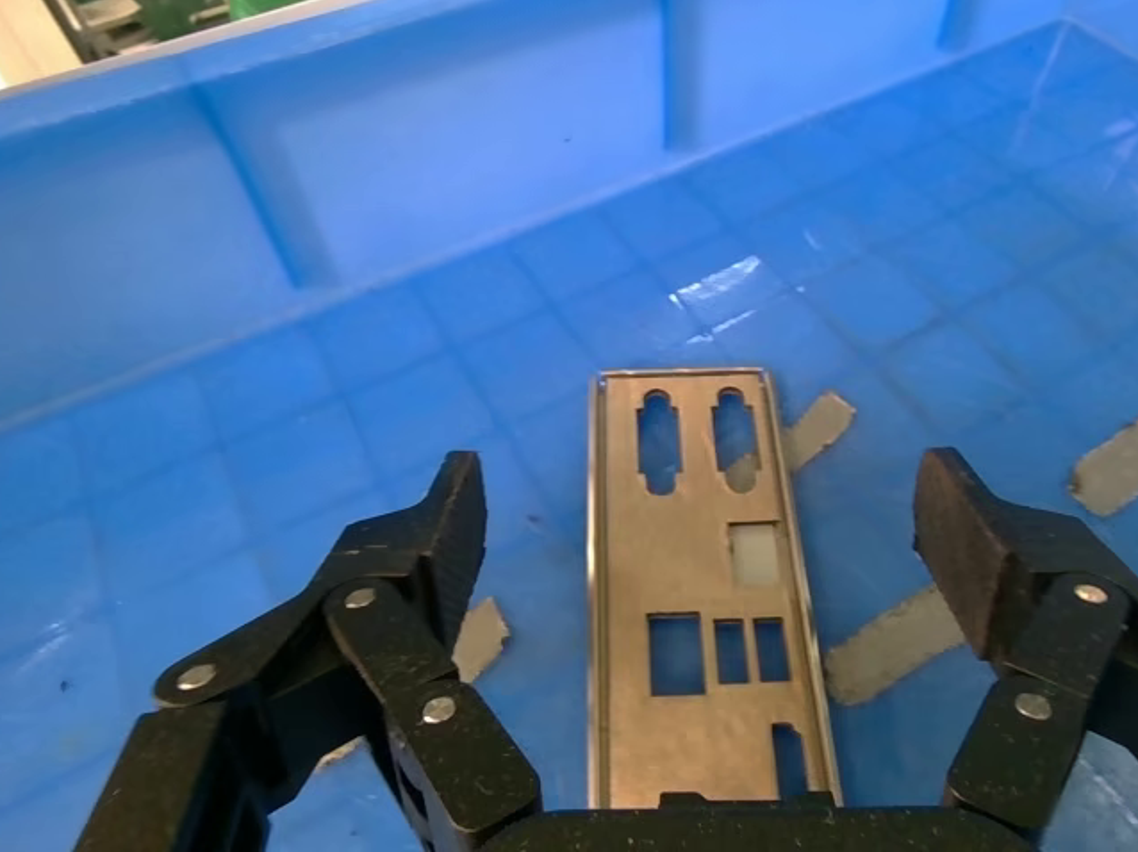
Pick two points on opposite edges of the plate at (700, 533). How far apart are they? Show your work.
Physical size: about 6.2 cm
Edges: (587, 591), (806, 581)
Size in the image = sqrt((806 - 587)^2 + (591 - 581)^2) = 219 px
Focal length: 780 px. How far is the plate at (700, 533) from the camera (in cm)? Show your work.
Depth = focal length * physical size / size in the image = 780 * 6.2 / 219 = 22.1 cm
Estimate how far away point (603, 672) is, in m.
0.208
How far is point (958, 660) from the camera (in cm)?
21.3
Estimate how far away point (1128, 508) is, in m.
0.238
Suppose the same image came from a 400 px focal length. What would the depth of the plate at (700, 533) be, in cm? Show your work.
Depth = focal length * physical size / size in the image = 400 * 6.2 / 219 = 11.3 cm
